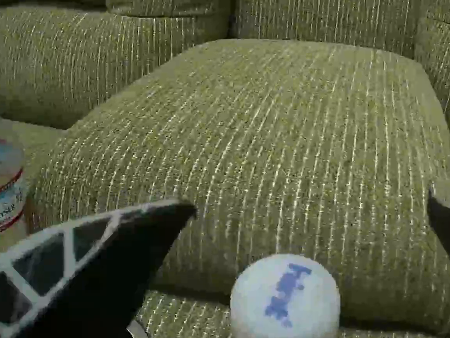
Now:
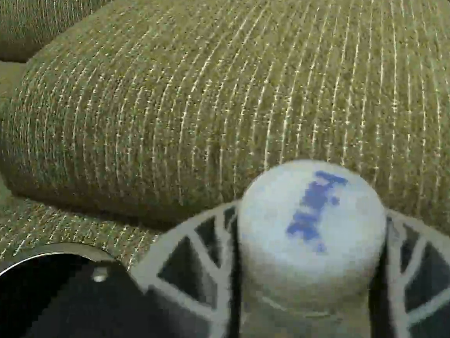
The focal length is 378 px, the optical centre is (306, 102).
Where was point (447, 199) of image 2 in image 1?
[431, 271]
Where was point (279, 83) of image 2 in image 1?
[290, 168]
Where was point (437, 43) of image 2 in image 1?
[423, 133]
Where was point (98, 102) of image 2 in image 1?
[131, 177]
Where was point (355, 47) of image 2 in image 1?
[353, 137]
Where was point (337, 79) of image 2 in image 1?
[339, 165]
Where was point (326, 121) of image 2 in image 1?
[330, 202]
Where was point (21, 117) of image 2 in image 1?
[56, 186]
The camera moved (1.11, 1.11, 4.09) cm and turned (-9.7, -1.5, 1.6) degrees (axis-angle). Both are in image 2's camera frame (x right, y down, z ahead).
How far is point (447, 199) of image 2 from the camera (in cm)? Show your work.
Match in image 1: (431, 271)
Lens distortion: too large to triangulate
Depth ≈ 18.2 cm
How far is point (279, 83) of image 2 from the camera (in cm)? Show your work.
Match in image 1: (290, 168)
Lens distortion: small
With the camera's turn undone = (290, 168) rotated by (9.7, 1.5, -1.6) degrees = (301, 104)
Disparity in x = 301 - 279 = 22 px
Pixels from centre = 301 - 306 = -5 px
Depth = (focal length * move right - pixels from centre * move ahead) / disparity = (378 * 1.11 - (-5) * 4.09) / 22 = (419.58 - (-20.45)) / 22 = 440.03 / 22 = 20.0 cm
